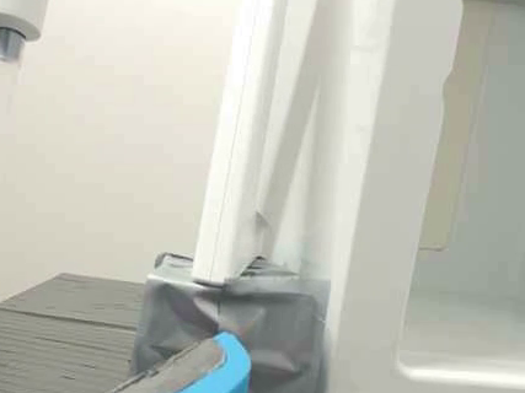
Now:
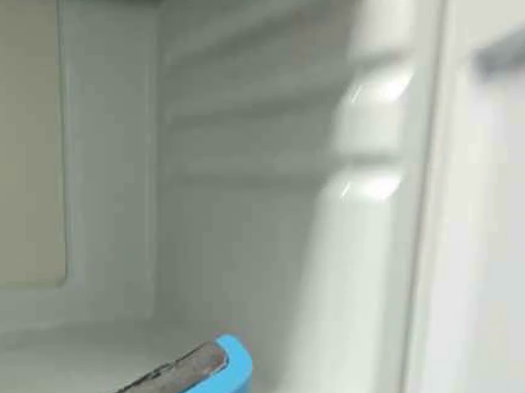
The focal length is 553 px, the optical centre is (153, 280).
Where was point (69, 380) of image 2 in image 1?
[483, 319]
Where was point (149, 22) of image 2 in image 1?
out of view
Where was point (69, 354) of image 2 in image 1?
[463, 305]
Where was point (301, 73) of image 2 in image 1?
out of view
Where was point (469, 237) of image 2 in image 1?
out of view
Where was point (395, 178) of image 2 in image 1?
out of view
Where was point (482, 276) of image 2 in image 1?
out of view
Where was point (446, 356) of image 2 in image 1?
out of view
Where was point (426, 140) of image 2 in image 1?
out of view
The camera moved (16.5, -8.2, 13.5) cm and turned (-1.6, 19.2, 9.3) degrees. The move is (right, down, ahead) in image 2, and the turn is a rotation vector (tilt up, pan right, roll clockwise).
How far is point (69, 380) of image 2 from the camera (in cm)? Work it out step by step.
In image 1: (483, 319)
Lens distortion: small
Without the rotation = (483, 319) rotated by (1.6, -19.2, -9.3) degrees = (268, 266)
Shift in x = 268 - 69 = 199 px
Pixels from centre = 268 - 153 = 115 px
Depth = (focal length · move right - pixels from centre · move ahead) / shift = (553 · 16.5 - 115 · 13.5) / 199 = (9124.5 - 1552.5) / 199 = 7572 / 199 = 38.1 cm
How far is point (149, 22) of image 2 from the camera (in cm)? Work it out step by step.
In image 1: out of view, so can't triangulate
Depth by eye ≈ 47.0 cm
